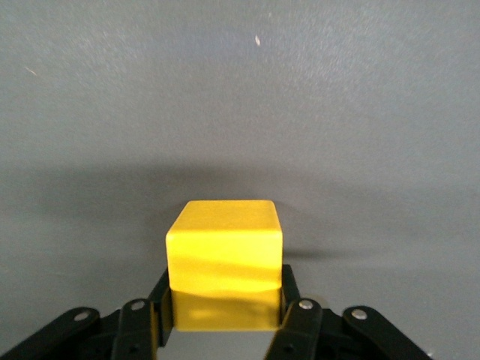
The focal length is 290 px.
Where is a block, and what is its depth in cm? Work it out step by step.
Location: (223, 243)
Endpoints: (168, 265), (281, 265)
Apparent size = 281 - 168 = 113 px
Physical size ≈ 4.9 cm
Distance = focal length × physical size / apparent size = 290 × 4.9 / 113 = 12.6 cm
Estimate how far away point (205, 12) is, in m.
0.16
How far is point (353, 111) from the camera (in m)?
0.17
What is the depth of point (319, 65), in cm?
16.5
